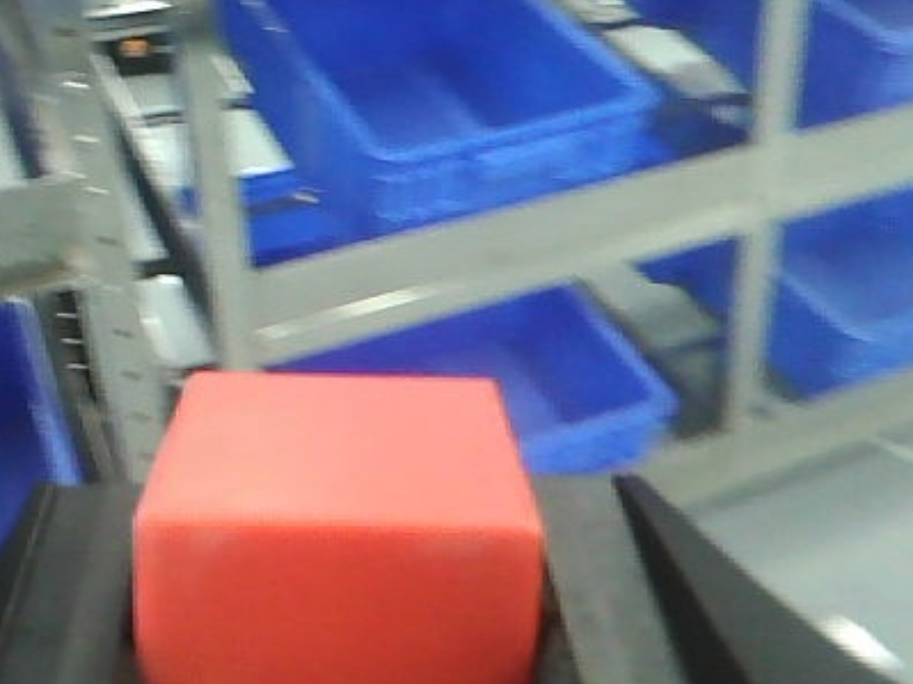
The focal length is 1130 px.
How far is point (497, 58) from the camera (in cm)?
139.5
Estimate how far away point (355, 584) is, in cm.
8.8
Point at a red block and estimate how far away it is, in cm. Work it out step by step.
Location: (339, 563)
Endpoints: (136, 605), (538, 605)
Apparent span = 538 - 136 = 402 px
Actual span ≈ 3.2 cm
Depth = focal length × actual span / apparent span = 1130 × 3.2 / 402 = 9.0 cm
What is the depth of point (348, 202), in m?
1.16
